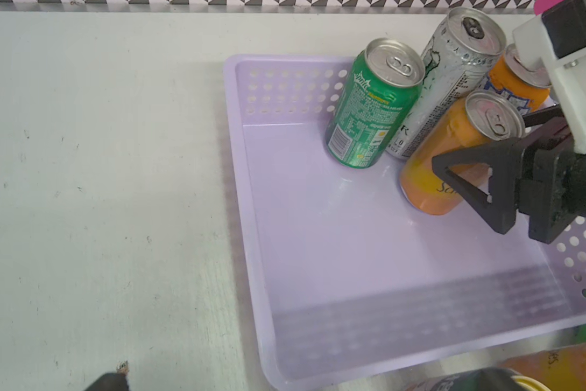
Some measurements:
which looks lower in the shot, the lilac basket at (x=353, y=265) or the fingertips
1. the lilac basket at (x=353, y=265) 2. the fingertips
2
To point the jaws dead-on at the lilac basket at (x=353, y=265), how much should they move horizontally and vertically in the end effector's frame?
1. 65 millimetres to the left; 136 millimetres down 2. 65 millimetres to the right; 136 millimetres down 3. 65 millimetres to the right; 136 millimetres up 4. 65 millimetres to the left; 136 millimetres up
2
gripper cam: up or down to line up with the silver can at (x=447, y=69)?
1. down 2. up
2
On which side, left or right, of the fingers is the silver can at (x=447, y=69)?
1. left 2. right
2
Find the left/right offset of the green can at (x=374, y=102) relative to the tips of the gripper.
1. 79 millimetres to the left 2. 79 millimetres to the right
2
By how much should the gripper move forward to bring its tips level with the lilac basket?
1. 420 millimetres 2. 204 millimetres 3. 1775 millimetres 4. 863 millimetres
2
